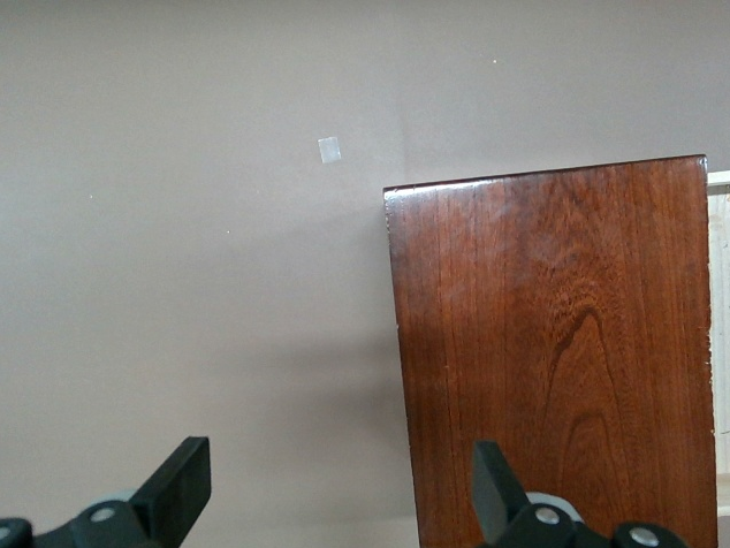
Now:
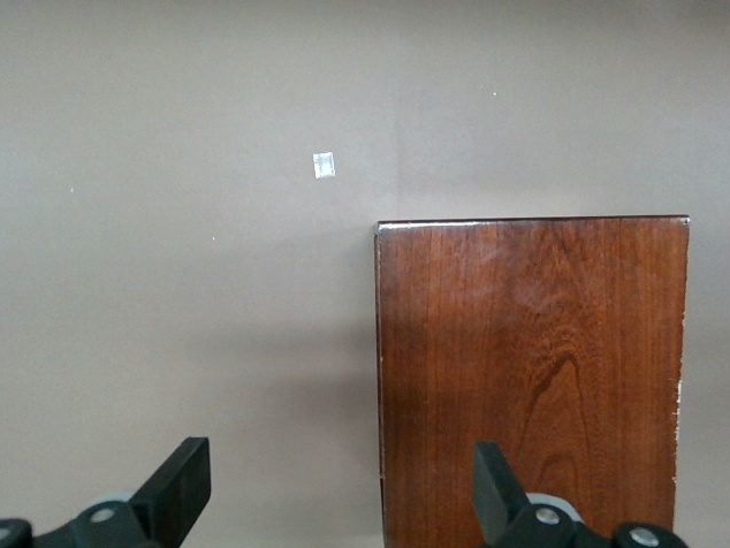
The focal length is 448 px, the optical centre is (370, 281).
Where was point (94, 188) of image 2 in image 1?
[111, 192]
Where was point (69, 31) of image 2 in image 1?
[77, 43]
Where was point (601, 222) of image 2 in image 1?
[612, 169]
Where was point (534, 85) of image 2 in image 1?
[536, 49]
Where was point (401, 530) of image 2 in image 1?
[431, 499]
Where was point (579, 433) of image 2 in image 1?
[607, 389]
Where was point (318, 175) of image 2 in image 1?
[324, 160]
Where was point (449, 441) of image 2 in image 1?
[473, 406]
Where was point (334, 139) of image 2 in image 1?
[337, 123]
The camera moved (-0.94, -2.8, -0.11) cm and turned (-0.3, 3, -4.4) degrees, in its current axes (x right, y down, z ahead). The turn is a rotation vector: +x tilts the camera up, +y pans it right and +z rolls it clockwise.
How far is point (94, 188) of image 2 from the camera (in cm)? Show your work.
Match in image 1: (111, 192)
Lens distortion: small
With the camera's turn undone = (111, 192) rotated by (0.3, -3, 4.4) degrees = (86, 165)
Shift in y = 165 − 188 = -23 px
Pixels from centre = 165 − 281 = -116 px
Depth = (focal length × move down − pixels from centre × move ahead) ÷ shift = (448 × (-2.8) − (-116) × (-0.11)) ÷ (-23) = (-1254.4 − 12.76) ÷ (-23) = -1267.16 ÷ (-23) = 55.1 cm
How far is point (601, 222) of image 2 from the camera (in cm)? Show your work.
Match in image 1: (612, 169)
Lens distortion: small
With the camera's turn undone = (612, 169) rotated by (0.3, -3, 4.4) degrees = (590, 187)
Shift in y = 187 − 222 = -35 px
Pixels from centre = 187 − 281 = -94 px
Depth = (focal length × move down − pixels from centre × move ahead) ÷ shift = (448 × (-2.8) − (-94) × (-0.11)) ÷ (-35) = (-1254.4 − 10.34) ÷ (-35) = -1264.74 ÷ (-35) = 36.1 cm
